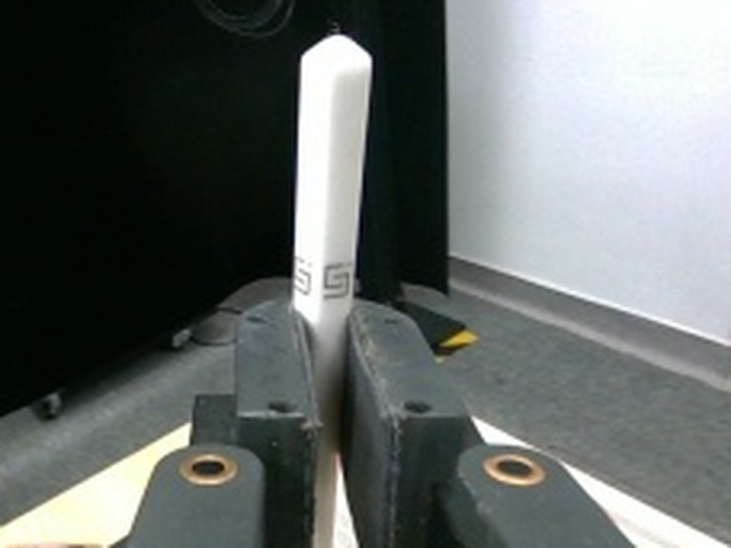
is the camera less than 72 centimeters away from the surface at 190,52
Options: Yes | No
No
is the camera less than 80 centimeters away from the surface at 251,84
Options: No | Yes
No
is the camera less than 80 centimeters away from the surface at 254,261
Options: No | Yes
No
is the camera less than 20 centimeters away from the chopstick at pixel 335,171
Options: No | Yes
Yes
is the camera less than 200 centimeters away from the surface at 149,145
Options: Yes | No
Yes
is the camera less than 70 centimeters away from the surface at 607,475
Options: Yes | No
No
